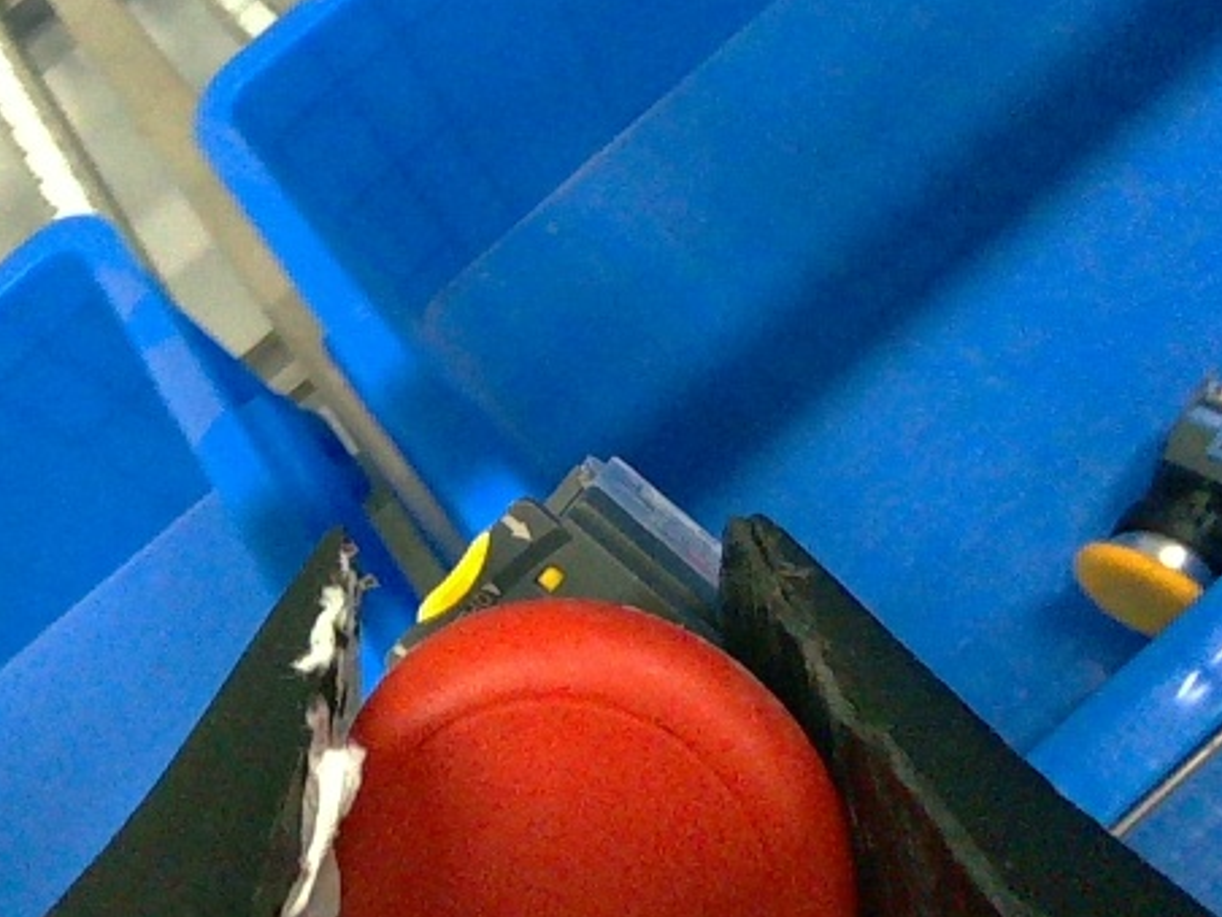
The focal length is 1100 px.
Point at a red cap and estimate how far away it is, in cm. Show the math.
Location: (579, 777)
Opposite edges: (366, 770), (823, 770)
Apparent size = 823 - 366 = 457 px
Real size ≈ 3.2 cm
Distance = focal length × real size / apparent size = 1100 × 3.2 / 457 = 7.7 cm
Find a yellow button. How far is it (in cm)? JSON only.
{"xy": [1139, 591], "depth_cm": 30.0}
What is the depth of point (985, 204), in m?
0.425
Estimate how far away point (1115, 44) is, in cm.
43.4
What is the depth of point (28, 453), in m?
0.419
